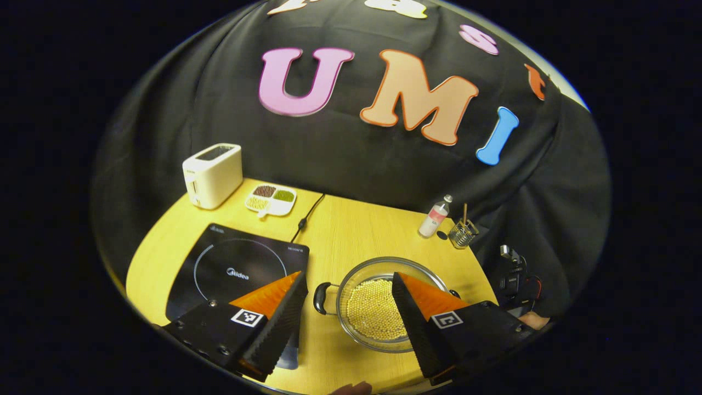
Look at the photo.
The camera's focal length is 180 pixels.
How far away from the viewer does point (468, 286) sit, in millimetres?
Maybe 397 millimetres.
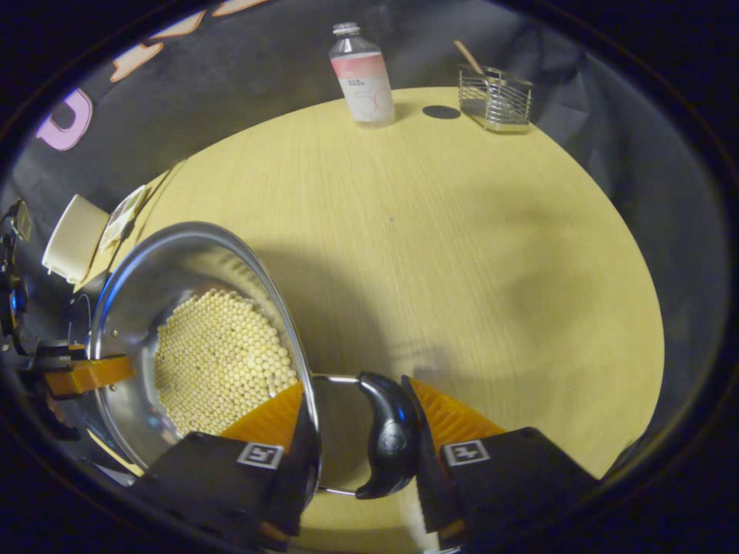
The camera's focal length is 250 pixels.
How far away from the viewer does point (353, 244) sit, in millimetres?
Maybe 202 millimetres.
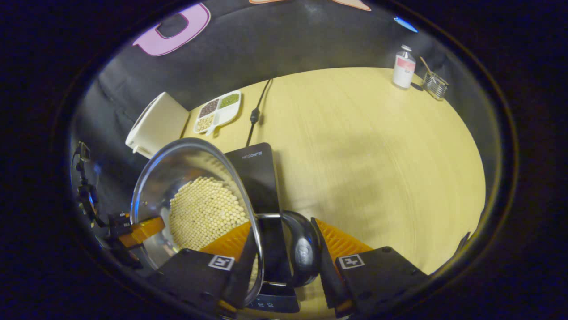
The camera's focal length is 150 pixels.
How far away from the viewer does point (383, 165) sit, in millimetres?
Maybe 207 millimetres.
